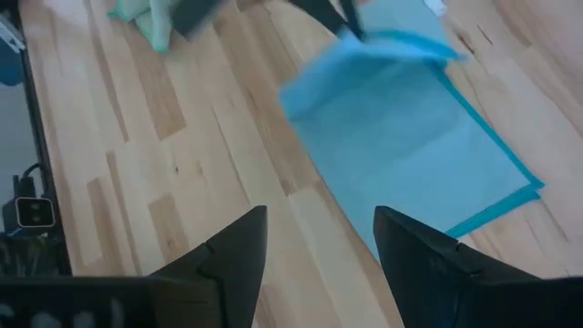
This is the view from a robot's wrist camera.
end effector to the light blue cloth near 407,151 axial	20.9 cm
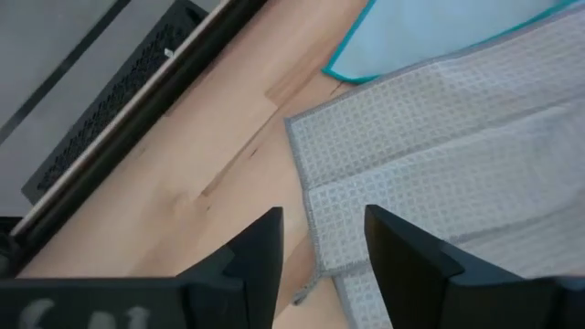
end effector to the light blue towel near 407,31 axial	20.4 cm
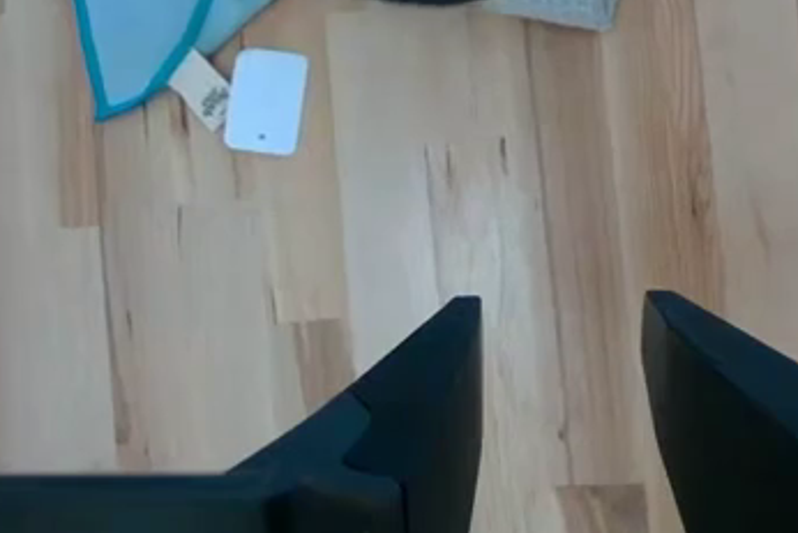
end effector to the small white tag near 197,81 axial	27.2 cm
